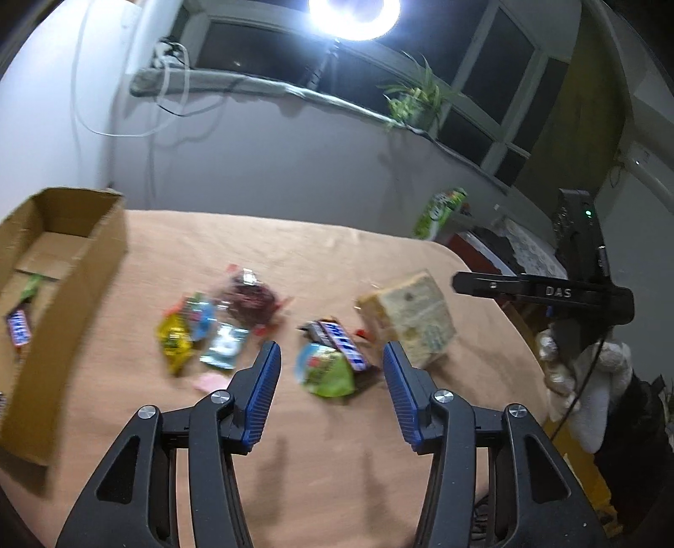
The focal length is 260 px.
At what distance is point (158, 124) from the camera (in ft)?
1.546

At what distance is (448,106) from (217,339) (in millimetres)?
1903

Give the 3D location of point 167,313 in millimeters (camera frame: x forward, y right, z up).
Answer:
(193, -144, -29)

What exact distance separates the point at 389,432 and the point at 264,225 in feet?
0.964

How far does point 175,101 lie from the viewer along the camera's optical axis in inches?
17.57

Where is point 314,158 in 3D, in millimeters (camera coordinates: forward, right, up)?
(699, -51, 355)

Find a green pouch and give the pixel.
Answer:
[327,373]

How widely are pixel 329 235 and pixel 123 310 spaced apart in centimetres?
29.3

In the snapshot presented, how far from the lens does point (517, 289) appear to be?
150 mm

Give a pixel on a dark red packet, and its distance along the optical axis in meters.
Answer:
(253, 302), 0.208 meters

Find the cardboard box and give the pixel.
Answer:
(91, 304)

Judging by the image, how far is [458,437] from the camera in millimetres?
56

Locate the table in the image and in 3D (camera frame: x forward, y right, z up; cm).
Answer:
(337, 455), at (15.8, 0.4, -12.8)

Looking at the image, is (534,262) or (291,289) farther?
(534,262)

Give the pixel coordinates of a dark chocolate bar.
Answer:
[337, 339]

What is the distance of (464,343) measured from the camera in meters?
0.306

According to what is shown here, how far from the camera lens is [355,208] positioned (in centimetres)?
86.7

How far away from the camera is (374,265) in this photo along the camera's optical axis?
1.209 feet

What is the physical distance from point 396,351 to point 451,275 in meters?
0.386

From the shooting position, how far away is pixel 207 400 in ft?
0.240

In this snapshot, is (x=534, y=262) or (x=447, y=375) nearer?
(x=447, y=375)

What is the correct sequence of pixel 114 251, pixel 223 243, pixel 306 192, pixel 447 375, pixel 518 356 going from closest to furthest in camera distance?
pixel 114 251
pixel 447 375
pixel 223 243
pixel 518 356
pixel 306 192
